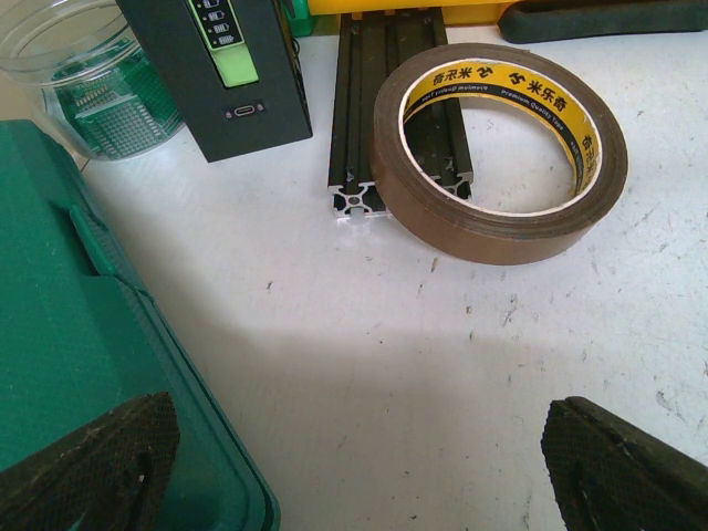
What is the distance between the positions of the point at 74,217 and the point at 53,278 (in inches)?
1.38

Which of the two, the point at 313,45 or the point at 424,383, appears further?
the point at 313,45

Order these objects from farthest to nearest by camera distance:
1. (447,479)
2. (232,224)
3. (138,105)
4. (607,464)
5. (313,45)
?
(313,45), (138,105), (232,224), (447,479), (607,464)

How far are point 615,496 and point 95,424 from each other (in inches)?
3.50

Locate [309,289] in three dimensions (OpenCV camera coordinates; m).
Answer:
(-0.021, 0.007, 0.175)

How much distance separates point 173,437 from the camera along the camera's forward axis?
0.313ft

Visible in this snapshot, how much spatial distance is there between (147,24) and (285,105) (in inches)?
2.56

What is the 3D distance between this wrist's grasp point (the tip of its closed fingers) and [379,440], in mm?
49

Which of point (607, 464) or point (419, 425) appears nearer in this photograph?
point (607, 464)

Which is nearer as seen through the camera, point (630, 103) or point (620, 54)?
point (630, 103)

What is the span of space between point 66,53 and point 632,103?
0.891 ft

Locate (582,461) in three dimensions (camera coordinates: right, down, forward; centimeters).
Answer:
(4.2, 3.6, 8.0)

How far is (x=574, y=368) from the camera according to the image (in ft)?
0.467

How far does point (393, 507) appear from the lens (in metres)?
0.128

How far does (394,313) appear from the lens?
6.45 inches

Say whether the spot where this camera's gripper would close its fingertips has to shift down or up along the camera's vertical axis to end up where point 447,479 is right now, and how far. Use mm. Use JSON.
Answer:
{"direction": "down", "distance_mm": 30}

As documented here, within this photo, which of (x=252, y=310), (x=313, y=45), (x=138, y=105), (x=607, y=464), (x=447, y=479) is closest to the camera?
(x=607, y=464)

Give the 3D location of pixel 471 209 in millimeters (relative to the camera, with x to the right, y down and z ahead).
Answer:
(38, -21, 148)

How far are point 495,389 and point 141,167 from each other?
8.39 inches

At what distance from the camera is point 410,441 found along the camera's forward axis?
13.7 cm

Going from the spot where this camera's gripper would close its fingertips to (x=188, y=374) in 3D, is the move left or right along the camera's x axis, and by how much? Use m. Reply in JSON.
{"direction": "left", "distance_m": 0.054}

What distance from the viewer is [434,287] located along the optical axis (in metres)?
0.168

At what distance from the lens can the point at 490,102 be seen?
0.726ft

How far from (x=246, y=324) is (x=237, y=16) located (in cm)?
12.5

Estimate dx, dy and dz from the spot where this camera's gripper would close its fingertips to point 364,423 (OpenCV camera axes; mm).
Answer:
(0, 17, 48)

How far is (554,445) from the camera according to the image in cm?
9.1

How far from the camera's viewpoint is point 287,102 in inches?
8.18
